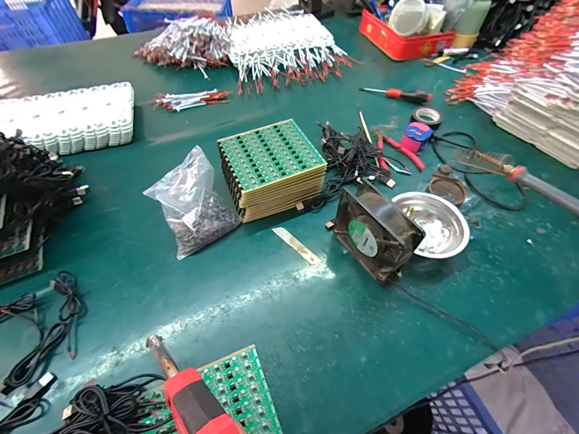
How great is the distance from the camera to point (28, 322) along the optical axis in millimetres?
393

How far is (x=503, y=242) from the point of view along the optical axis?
0.467m

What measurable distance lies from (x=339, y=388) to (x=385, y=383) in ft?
0.194

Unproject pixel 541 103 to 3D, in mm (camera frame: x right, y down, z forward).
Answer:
(502, -228, 545)

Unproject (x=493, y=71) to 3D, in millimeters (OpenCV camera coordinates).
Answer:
(441, -316, 590)

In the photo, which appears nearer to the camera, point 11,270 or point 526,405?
point 11,270

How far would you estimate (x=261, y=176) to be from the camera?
454 millimetres

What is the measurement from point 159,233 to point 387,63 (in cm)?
80.6

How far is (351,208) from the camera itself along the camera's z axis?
389 mm

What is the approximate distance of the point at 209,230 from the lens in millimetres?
456

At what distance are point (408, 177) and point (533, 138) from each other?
11.39 inches

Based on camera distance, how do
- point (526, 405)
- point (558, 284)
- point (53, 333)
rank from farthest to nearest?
point (526, 405), point (558, 284), point (53, 333)

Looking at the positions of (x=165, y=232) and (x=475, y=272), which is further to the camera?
(x=165, y=232)

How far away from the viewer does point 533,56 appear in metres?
0.548

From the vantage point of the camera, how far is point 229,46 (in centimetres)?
81.2

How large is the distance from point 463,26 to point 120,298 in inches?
42.72

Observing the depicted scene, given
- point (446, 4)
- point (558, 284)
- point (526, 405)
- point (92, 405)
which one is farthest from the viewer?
point (526, 405)

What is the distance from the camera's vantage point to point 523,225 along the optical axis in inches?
18.96

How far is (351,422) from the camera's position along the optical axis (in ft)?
1.046

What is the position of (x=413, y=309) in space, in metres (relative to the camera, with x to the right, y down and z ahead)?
(0.183, 0.136, 0.402)

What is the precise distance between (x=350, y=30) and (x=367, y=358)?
1.044 m

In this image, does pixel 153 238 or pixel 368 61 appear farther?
pixel 368 61

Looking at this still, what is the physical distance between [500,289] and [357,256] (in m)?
0.217
